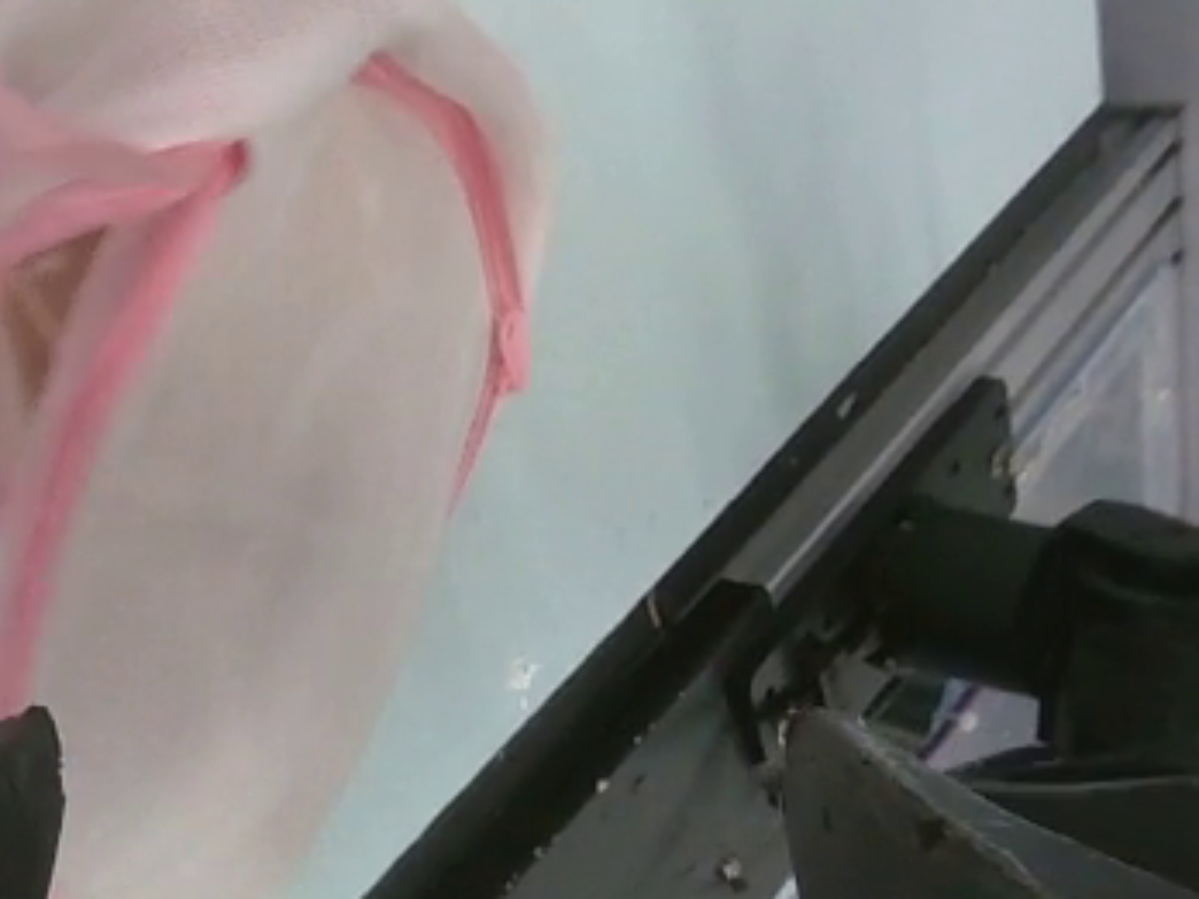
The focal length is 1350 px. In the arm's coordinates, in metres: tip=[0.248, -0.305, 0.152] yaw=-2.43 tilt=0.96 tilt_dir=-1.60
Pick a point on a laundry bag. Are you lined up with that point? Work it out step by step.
Laundry bag: pixel (49, 222)
Where the gripper would land if lowered vertically: (155, 659)
Gap right in the image ≈ -0.018 m
Gap up in the image ≈ 0.058 m
Image right, in the arm's axes = (cos(yaw), sin(yaw)) = (cos(-2.43), sin(-2.43)) = (-0.757, -0.653)
Image up, in the arm's axes = (-sin(yaw), cos(yaw)) = (0.653, -0.757)
Move = gap right * image right + gap up * image up = -0.018 * (-0.757, -0.653) + 0.058 * (0.653, -0.757) = (0.052, -0.032) m
New position = tip + move = (0.248, -0.305) + (0.052, -0.032) = (0.300, -0.337) m
Length of the move = sqrt(0.052^2 + (-0.032)^2) = 0.061 m
Lined up (within 0.02 m)? 0.061 >= 0.02, so no
